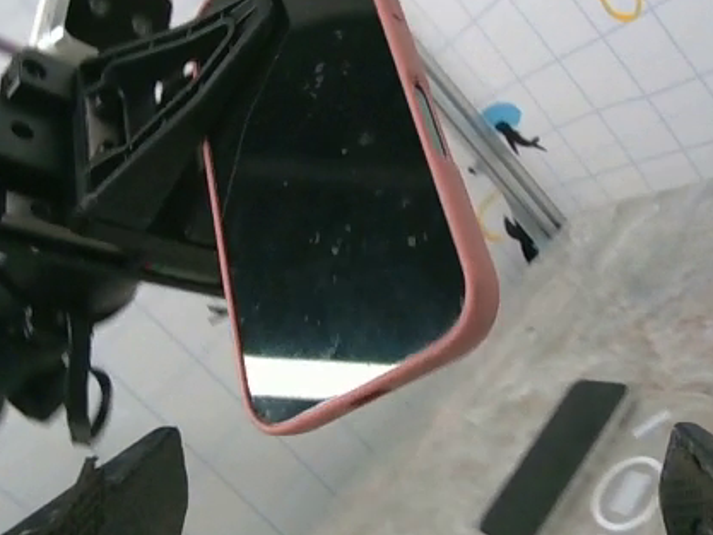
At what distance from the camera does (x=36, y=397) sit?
28.2 centimetres

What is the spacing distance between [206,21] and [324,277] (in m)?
0.101

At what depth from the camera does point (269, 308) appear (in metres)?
0.170

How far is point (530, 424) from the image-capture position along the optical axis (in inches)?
22.56

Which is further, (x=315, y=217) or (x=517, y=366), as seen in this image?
(x=517, y=366)

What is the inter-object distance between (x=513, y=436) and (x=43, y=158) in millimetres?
467

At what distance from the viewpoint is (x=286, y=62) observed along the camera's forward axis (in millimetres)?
186

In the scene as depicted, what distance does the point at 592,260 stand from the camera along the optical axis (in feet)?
2.383

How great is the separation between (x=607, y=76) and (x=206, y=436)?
0.590m

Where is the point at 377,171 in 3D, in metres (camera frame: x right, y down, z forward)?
(0.005, -0.022, 0.154)

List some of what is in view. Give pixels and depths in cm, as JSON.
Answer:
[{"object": "phone", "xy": [335, 183], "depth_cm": 16.2}]

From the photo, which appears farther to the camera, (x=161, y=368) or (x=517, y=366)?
(x=161, y=368)

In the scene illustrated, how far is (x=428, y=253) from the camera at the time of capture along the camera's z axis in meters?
0.138

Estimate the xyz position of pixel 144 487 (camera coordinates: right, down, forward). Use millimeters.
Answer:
(-26, 27, 86)

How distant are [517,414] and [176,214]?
0.453 meters

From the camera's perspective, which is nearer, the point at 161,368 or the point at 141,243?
the point at 141,243

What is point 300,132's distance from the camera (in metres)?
0.176

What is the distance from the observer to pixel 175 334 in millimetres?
766
